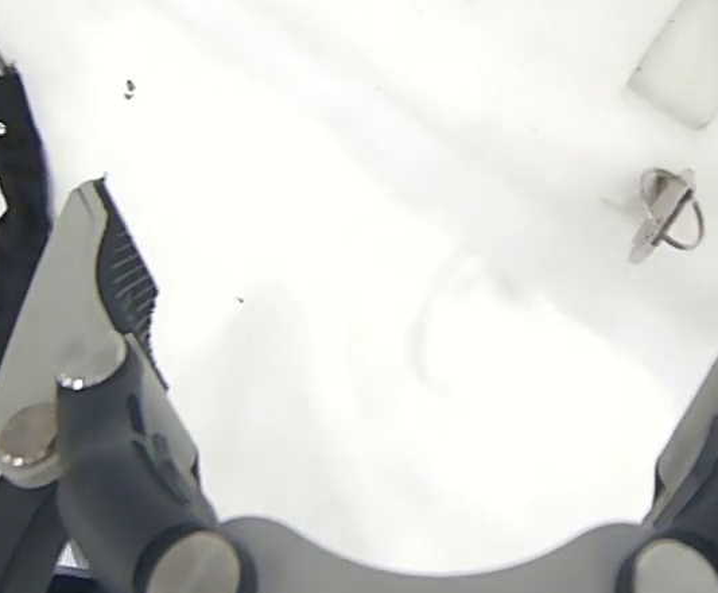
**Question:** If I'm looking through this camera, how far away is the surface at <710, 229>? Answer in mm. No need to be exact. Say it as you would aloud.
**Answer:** One hundred fifty-one millimetres

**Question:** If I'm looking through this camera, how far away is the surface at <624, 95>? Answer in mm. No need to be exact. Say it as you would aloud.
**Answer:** One hundred fifty-two millimetres

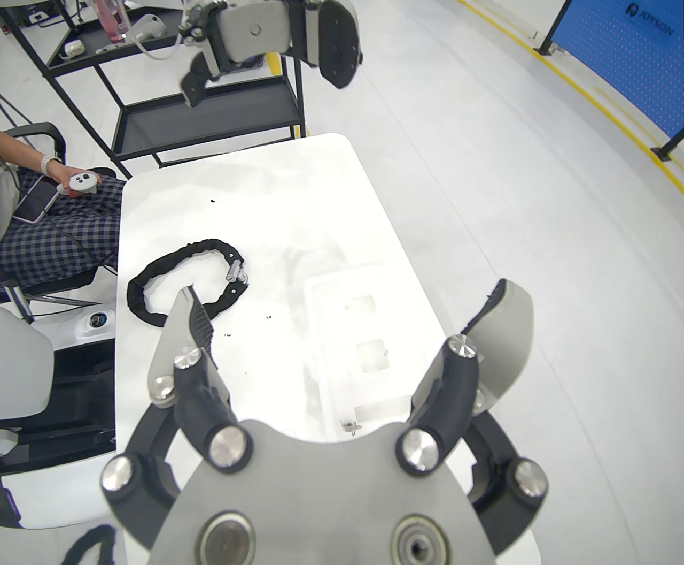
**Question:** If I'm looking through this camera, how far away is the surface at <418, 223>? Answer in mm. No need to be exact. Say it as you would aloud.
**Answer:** One thousand two hundred ninety-one millimetres

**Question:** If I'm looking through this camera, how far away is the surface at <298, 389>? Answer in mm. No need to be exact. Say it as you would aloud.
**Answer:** Four hundred thirty-eight millimetres

